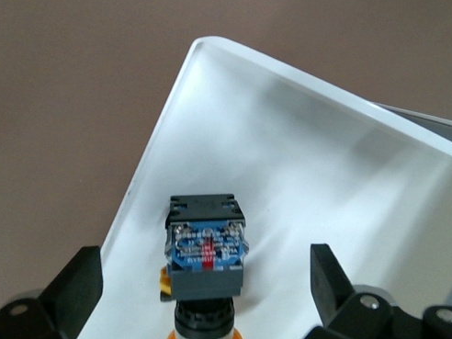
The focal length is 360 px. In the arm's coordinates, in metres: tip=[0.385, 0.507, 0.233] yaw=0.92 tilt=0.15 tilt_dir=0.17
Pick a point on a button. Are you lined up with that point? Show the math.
Button: pixel (206, 246)
Spot straight below the gripper: (205, 250)
Gap right in the picture ~ 0.001 m
Gap up in the picture ~ 0.009 m
Picture right, in the arm's axes = (cos(yaw), sin(yaw)) = (cos(0.92), sin(0.92)) = (0.606, 0.796)
Picture up, in the arm's axes = (-sin(yaw), cos(yaw)) = (-0.796, 0.606)
Move = gap right * picture right + gap up * picture up = 0.001 * (0.606, 0.796) + 0.009 * (-0.796, 0.606) = (-0.007, 0.006) m
Goal = tip + move = (0.385, 0.507) + (-0.007, 0.006) = (0.378, 0.513) m
Distance to move = sqrt((-0.007)**2 + 0.006**2) = 0.009 m
Lined up (within 0.02 m)? 0.009 < 0.02, so yes
